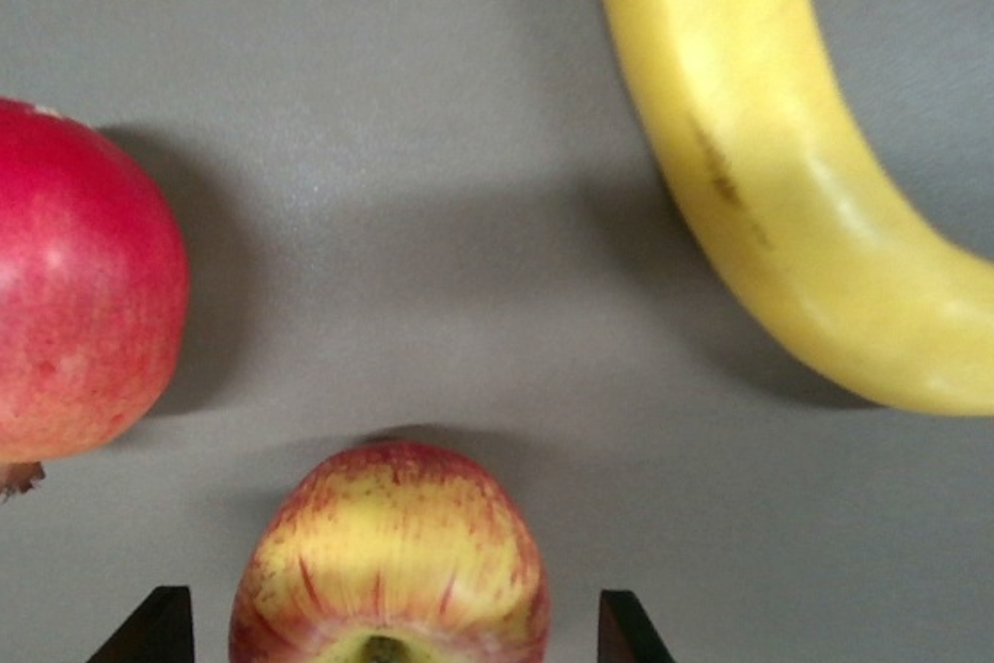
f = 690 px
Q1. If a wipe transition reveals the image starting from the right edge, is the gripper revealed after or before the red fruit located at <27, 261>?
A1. before

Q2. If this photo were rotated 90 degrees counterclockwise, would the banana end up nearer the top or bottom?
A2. top

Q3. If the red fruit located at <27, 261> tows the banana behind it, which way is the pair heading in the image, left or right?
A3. left

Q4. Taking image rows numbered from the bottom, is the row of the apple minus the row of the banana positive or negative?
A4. negative

